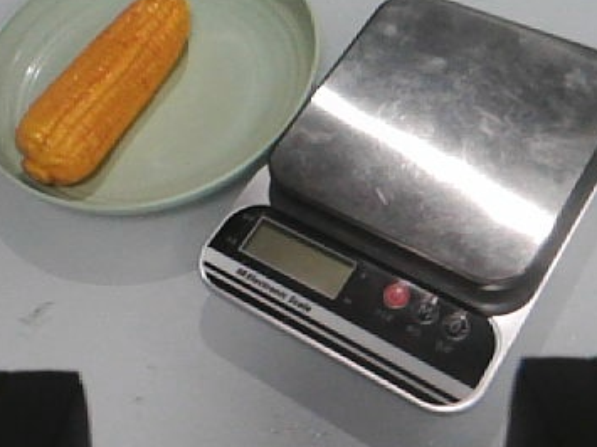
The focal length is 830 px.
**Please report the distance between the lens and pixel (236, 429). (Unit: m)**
About 0.373 meters.

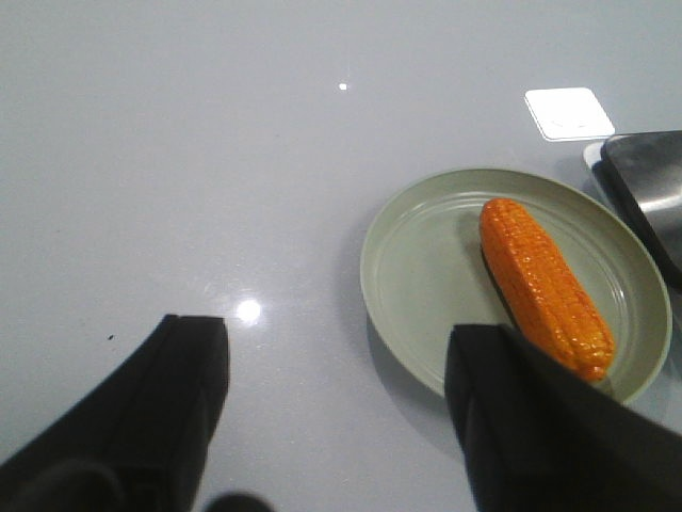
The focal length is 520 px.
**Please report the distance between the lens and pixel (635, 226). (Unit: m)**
About 0.373 meters.

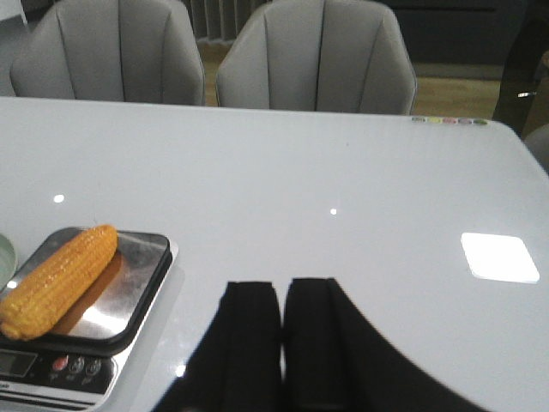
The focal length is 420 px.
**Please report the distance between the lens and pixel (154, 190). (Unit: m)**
About 0.608 meters.

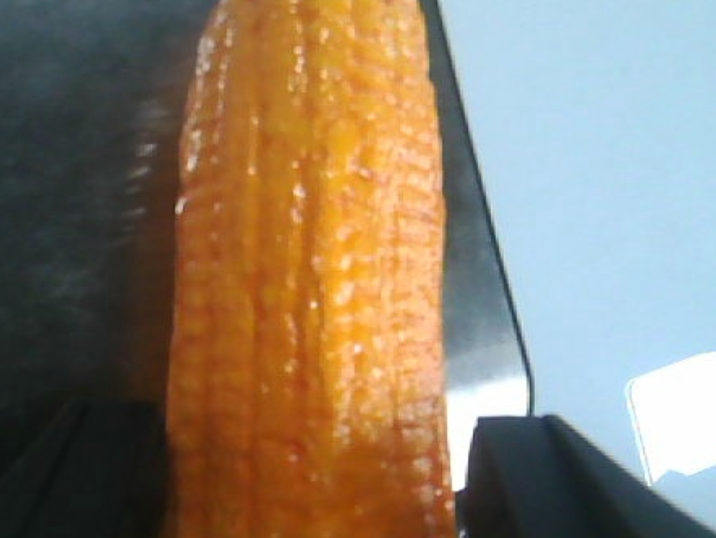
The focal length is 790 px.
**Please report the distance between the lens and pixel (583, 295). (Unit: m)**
About 0.245 meters.

